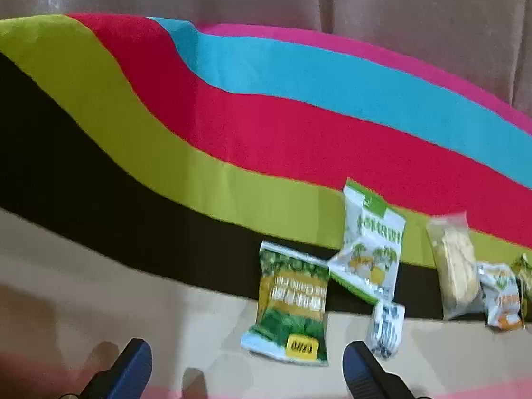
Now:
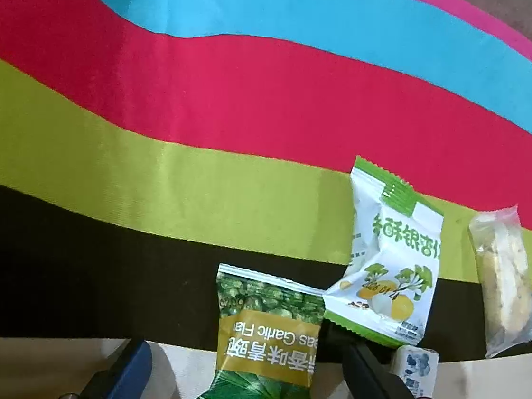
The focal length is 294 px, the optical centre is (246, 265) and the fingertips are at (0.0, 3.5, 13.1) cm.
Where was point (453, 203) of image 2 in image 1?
[413, 211]
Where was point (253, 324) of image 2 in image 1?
[287, 279]
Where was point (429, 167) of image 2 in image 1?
[396, 188]
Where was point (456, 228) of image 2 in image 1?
[416, 228]
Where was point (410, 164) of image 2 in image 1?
[383, 185]
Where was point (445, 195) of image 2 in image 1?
[407, 205]
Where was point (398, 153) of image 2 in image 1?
[374, 177]
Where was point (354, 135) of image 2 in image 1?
[346, 165]
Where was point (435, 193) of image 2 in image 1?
[400, 204]
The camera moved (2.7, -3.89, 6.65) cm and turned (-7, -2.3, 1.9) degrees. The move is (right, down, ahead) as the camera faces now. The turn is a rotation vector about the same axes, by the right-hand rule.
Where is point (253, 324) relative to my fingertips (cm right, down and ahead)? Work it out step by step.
Same point in image 1: (287, 279)
Lens distortion: small
Without the rotation = (287, 279) rotated by (7, 2.3, -1.9) degrees = (299, 241)
Disparity in y = 241 - 324 = -83 px
Pixels from centre = 241 - 265 = -24 px
Depth = (focal length * move down - pixels from centre * move ahead) / disparity = (294 * (-3.89) - (-24) * 6.65) / (-83) = (-1143.66 - (-159.6)) / (-83) = -984.06 / (-83) = 11.9 cm
Right of the camera = (x - centre x) * depth / focal length = (253 - 246) * 11.9 / 294 = 0.3 cm
Down from the camera = (y - centre y) * depth / focal length = (324 - 265) * 11.9 / 294 = 2.4 cm
Offset = (right, down, depth) - fingertips = (0.3, 2.4, 11.9) - (0.0, 3.5, 13.1) = (0.3, -1.1, -1.2) cm
Would closing now pinch that exact spot? maybe
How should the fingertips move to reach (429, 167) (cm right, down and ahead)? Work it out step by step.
Same point in image 1: (396, 188)
Lens distortion: too large to triangulate
Depth ≈ 14.0 cm
Right of the camera ≈ 10.7 cm
Down from the camera ≈ -5.7 cm
Offset = (right, down, depth) - fingertips = (10.7, -5.7, 14.0) - (0.0, 3.5, 13.1) = (10.7, -9.2, 0.9) cm
Would closing now pinch that exact spot? no
